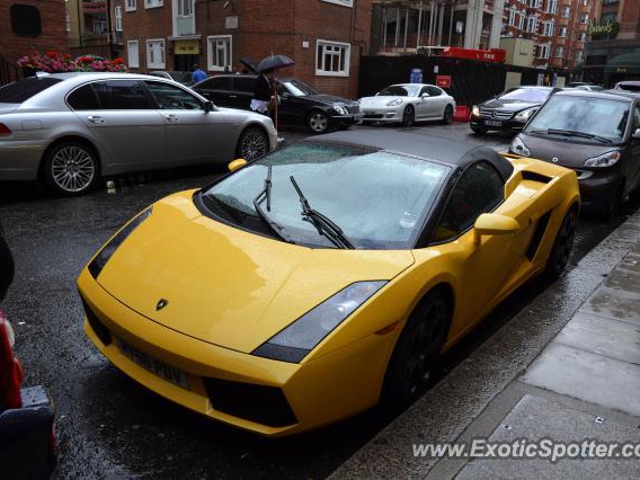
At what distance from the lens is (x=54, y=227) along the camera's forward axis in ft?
19.5

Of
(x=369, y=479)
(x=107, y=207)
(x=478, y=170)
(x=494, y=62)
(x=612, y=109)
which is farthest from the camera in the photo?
(x=494, y=62)

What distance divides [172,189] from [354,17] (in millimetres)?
20683

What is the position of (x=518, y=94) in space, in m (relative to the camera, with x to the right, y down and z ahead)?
(6.16, -4.52, 17.62)

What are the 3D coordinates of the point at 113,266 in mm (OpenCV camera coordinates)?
(-1105, 142, 3047)

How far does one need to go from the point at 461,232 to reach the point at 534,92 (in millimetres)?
15930

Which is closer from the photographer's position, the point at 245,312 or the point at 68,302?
the point at 245,312

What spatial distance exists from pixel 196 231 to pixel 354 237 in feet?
2.90

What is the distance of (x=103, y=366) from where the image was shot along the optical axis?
3.27 m

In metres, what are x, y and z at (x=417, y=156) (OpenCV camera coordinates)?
(0.64, -0.55, 3.72)

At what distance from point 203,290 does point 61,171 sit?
516 centimetres

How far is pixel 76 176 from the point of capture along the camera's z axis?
7149 mm

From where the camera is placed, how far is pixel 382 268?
279cm

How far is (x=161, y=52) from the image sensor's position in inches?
1204

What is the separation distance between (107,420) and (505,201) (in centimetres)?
290

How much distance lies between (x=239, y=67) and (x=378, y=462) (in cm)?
2357

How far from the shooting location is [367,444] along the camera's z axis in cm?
268

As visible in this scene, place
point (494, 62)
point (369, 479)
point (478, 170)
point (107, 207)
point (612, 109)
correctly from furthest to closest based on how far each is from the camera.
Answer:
point (494, 62) > point (612, 109) > point (107, 207) > point (478, 170) > point (369, 479)

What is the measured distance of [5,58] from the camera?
552 inches

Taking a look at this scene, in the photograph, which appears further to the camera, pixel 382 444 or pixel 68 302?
pixel 68 302

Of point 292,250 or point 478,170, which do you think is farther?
point 478,170

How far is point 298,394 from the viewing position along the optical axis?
7.67 feet

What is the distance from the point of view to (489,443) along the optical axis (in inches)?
106
